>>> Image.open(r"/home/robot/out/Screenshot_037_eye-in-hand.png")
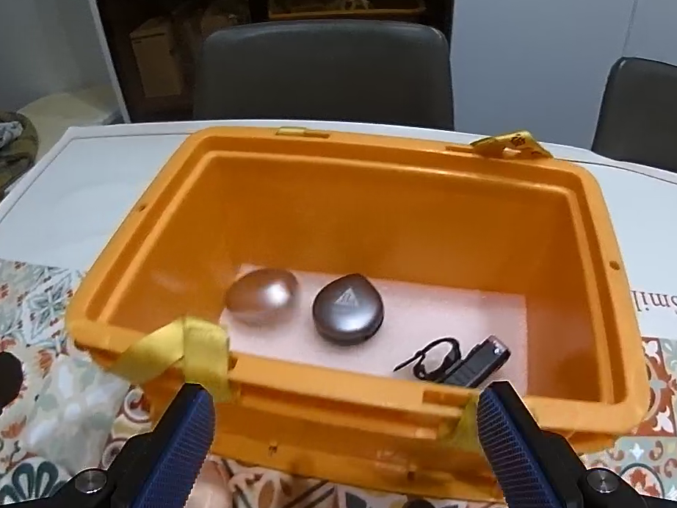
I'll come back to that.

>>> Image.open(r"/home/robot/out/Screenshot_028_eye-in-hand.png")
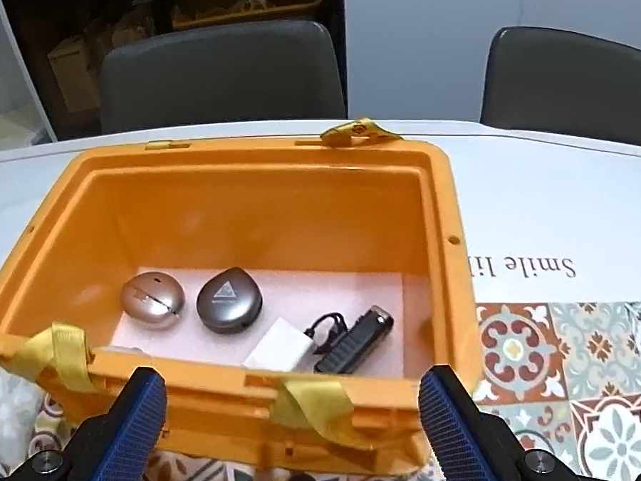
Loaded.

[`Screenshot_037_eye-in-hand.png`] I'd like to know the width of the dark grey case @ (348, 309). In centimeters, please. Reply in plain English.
I'd estimate 5.5 centimetres.

